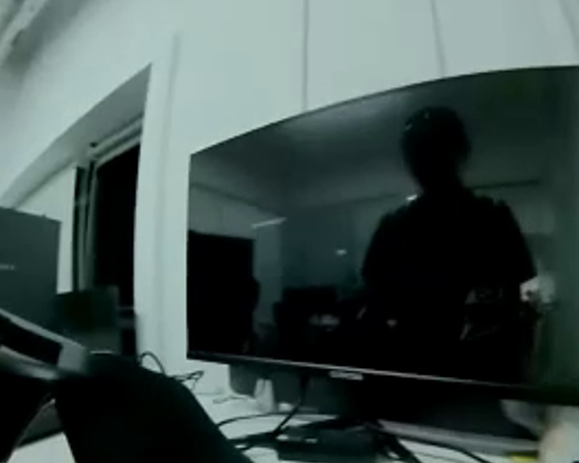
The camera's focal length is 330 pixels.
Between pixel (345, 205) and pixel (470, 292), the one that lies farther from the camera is pixel (345, 205).
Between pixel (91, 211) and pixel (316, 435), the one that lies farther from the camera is pixel (91, 211).
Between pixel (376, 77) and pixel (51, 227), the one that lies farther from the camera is pixel (51, 227).
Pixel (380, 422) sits 426 millimetres from the camera.
